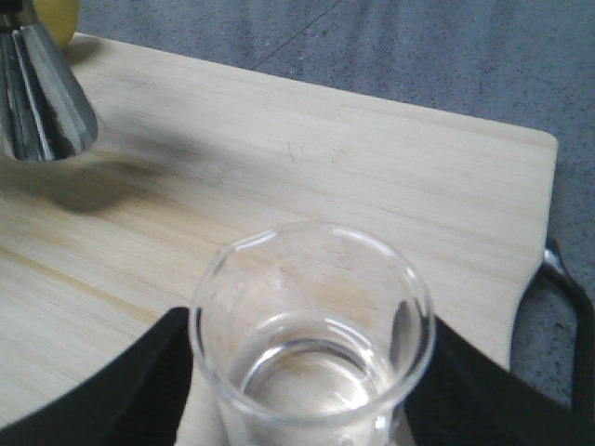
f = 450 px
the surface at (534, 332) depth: 17 cm
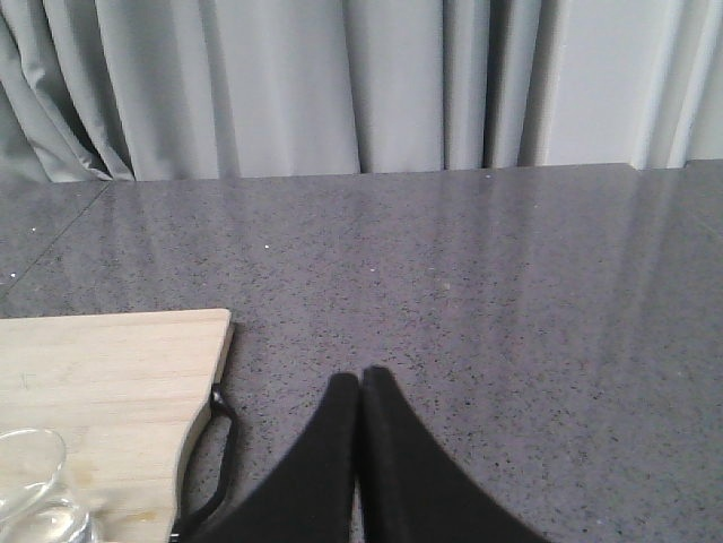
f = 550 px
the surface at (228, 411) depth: 35 cm
